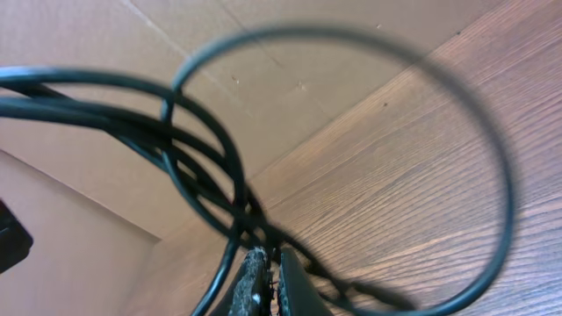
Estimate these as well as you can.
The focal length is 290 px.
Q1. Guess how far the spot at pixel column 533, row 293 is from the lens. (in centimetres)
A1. 25.1 centimetres.

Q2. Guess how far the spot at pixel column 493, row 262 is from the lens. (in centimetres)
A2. 28.5 centimetres.

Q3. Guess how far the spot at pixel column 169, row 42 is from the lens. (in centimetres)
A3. 61.1 centimetres.

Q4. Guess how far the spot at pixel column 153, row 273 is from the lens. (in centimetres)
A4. 95.3 centimetres.

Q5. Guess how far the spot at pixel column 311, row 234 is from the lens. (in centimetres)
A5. 50.4 centimetres.

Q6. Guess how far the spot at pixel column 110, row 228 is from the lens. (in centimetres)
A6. 104.8 centimetres.

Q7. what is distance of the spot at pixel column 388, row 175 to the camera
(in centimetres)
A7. 45.5 centimetres.

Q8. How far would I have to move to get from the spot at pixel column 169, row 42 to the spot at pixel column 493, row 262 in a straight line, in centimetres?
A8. 66.0 centimetres.

